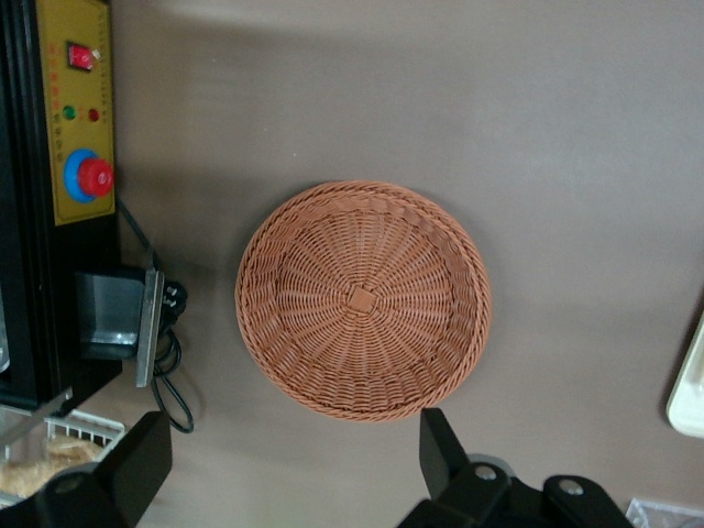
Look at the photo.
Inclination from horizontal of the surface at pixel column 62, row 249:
90 degrees
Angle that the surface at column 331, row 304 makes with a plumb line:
88 degrees
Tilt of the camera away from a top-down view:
16 degrees
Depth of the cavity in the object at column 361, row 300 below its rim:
1.8 inches
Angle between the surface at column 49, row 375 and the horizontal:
48 degrees
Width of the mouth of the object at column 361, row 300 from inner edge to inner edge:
10.8 inches
